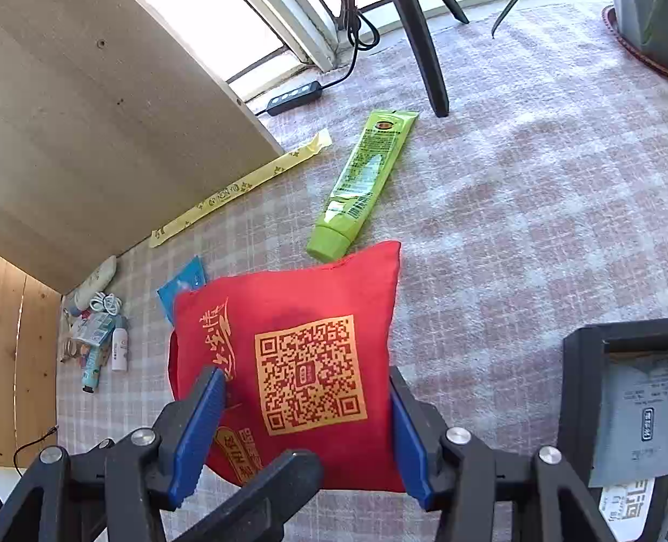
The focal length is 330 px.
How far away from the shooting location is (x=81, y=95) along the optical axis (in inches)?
8.77

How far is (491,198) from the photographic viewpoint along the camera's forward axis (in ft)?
0.749

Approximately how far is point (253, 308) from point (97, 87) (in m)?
0.288

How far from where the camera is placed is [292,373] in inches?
4.09

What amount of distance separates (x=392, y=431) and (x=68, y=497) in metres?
0.095

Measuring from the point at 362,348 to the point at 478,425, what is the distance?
139 mm

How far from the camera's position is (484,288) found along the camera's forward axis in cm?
21.3

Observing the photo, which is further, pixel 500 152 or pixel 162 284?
pixel 162 284

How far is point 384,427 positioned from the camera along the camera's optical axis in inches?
3.80

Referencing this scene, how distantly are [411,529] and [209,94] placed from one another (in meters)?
0.381

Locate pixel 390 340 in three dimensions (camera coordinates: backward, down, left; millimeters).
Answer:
(-232, 49, -41)

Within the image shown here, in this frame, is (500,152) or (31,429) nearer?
(500,152)

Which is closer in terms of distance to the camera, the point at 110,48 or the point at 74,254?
the point at 110,48

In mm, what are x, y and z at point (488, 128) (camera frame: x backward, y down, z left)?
(-244, -121, -134)

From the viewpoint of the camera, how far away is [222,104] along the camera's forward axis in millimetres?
261

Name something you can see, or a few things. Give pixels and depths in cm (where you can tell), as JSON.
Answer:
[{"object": "black open box", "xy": [580, 412]}, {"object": "green tube", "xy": [363, 180], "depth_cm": 27.0}]

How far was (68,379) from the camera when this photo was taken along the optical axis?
45.4 centimetres

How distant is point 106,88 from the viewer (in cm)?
22.4
